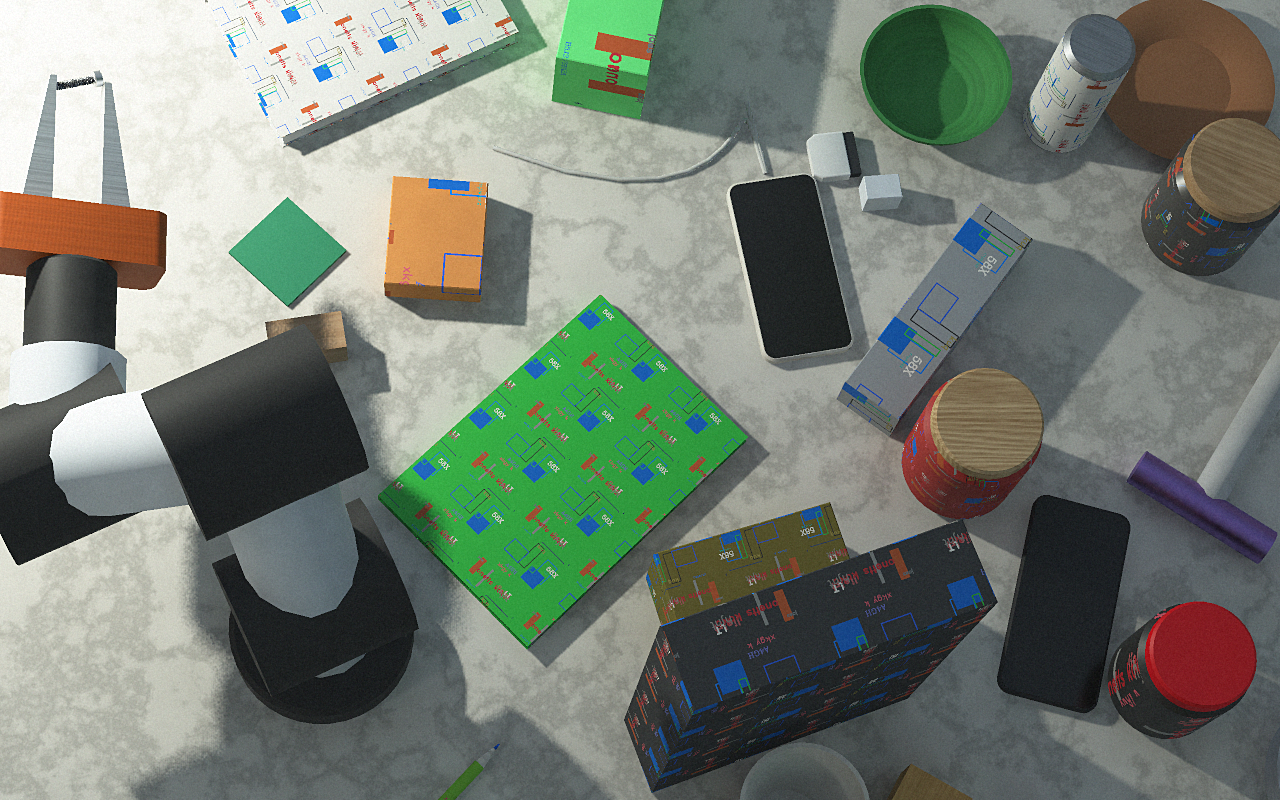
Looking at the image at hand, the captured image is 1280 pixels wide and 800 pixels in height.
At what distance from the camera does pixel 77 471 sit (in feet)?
4.784

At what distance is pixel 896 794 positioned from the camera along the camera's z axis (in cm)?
162.1

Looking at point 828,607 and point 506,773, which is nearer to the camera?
point 828,607

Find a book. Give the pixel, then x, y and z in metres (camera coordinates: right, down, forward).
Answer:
[562,470], at (-0.055, 0.050, 1.705)

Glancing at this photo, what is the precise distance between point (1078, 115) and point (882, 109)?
0.490ft

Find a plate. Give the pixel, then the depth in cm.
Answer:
(1189,74), 185.3 cm

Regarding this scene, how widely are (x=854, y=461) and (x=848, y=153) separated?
241 millimetres

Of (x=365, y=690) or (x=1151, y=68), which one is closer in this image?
(x=365, y=690)

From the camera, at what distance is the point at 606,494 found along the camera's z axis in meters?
1.702

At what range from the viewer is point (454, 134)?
70.58 inches

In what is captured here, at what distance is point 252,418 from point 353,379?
14.02 inches

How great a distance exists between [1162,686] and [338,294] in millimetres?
648

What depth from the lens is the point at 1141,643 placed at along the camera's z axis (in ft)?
5.321

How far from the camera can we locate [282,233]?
5.751ft

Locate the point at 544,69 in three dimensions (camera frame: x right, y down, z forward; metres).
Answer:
(-0.073, -0.252, 1.816)

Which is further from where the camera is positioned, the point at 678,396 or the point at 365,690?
the point at 678,396

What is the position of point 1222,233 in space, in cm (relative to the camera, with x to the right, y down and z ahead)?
(42.0, -12.0, 172.0)

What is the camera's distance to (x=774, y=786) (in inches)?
64.57

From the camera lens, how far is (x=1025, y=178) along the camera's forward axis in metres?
1.818
